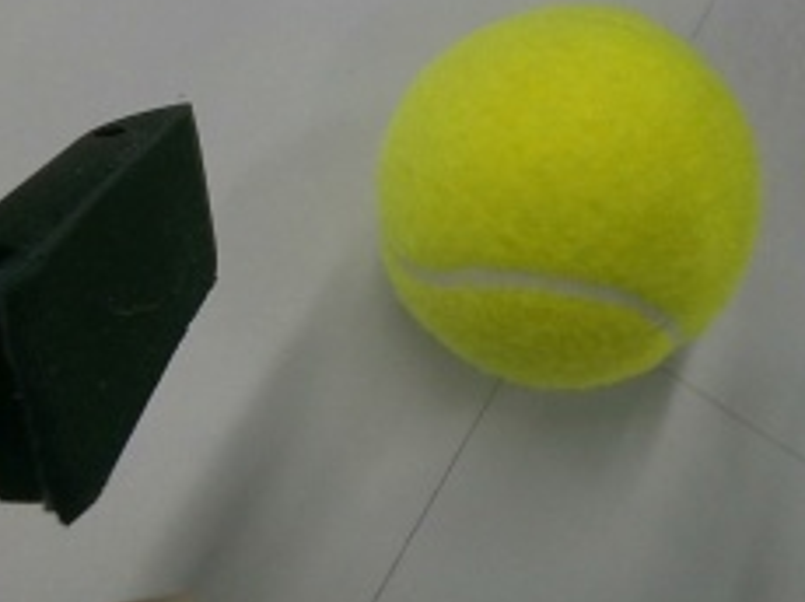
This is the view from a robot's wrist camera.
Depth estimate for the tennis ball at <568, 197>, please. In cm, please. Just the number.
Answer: 10.6
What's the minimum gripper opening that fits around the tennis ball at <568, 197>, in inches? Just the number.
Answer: 2.4
